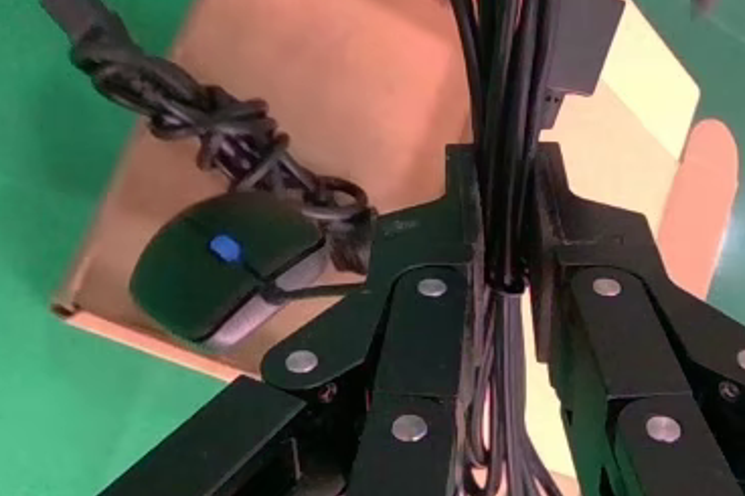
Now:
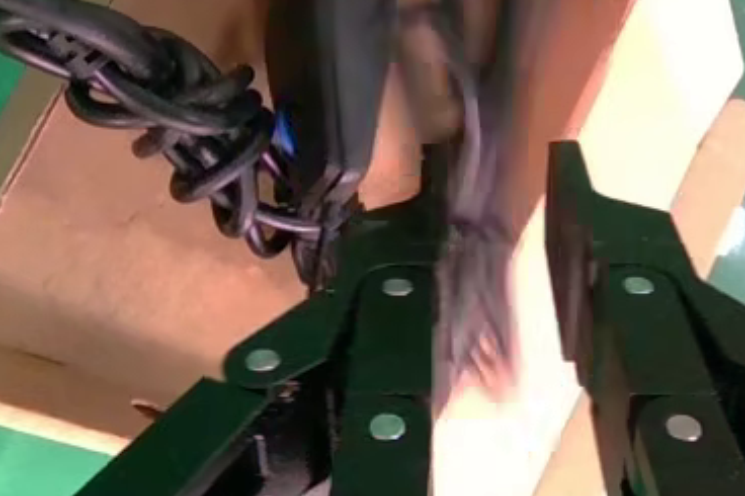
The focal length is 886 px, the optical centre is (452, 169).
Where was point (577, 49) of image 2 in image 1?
hidden
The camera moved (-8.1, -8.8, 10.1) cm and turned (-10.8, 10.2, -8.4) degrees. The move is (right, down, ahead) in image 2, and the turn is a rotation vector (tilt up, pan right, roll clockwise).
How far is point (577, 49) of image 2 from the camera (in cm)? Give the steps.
Same point in image 1: hidden, so can't triangulate
Estimated depth ≈ 34.5 cm
